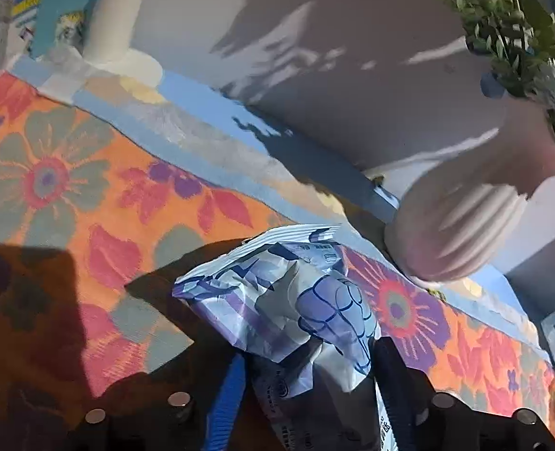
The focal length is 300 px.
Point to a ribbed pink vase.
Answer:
(462, 216)

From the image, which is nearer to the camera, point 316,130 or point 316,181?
point 316,181

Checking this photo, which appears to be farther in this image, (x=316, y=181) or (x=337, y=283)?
(x=316, y=181)

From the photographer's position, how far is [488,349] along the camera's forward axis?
207 millimetres

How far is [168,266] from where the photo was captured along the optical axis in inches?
5.34

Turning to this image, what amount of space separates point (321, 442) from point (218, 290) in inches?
2.63

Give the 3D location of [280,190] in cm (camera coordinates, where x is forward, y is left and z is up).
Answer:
(21.8, -0.2, 2.6)

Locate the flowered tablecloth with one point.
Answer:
[54, 187]

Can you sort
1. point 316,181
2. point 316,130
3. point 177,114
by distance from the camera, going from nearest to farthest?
point 177,114 → point 316,181 → point 316,130

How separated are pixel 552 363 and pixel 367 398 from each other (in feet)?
1.433

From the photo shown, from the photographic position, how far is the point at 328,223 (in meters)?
0.219

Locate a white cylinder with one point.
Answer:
(116, 14)

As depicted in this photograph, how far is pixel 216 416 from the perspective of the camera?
0.224 ft

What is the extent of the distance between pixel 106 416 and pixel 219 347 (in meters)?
0.066

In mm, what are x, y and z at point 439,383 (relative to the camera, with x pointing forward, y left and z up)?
(159, -110, -106)

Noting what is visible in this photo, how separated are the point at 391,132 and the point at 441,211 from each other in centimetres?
13.9

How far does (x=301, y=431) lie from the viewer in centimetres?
8.8

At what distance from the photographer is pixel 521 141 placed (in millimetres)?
144

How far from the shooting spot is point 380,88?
0.262 metres

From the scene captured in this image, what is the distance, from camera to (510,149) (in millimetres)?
155
